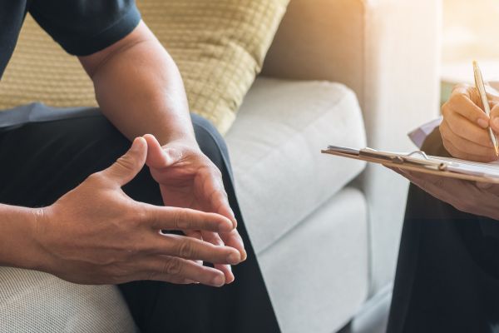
(1) Let me check the distance from the metal clip on clipboard at [393, 156] to the white cushion at [290, 151]. Measure in m.
Solution: 0.57 meters
(2) Depth to the white cushion at [290, 151], please. Measure in m.
Solution: 1.95 meters
(3) distance from camera to the metal clip on clipboard at [393, 156] in m?
Solution: 1.40 meters
(4) So how far away from us is the gold pen at [484, 101] in this picture in m?
Solution: 1.55 meters
(5) i need the depth for the point at [90, 118]
Measure in m.
Solution: 1.69 meters
